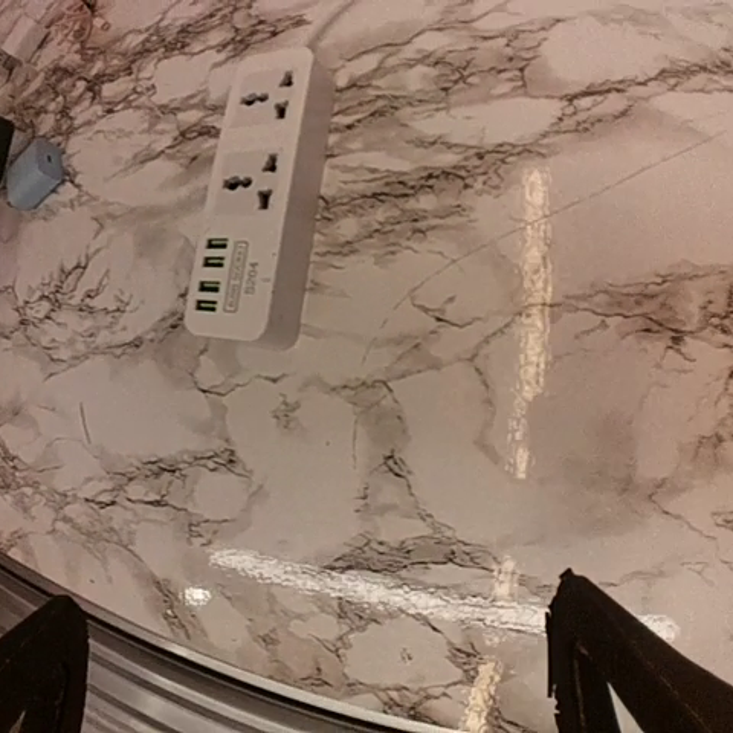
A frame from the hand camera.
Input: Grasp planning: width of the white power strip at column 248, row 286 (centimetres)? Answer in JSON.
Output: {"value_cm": 5.6}
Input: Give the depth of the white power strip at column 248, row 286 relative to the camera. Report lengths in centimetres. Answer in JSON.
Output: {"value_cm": 24.1}
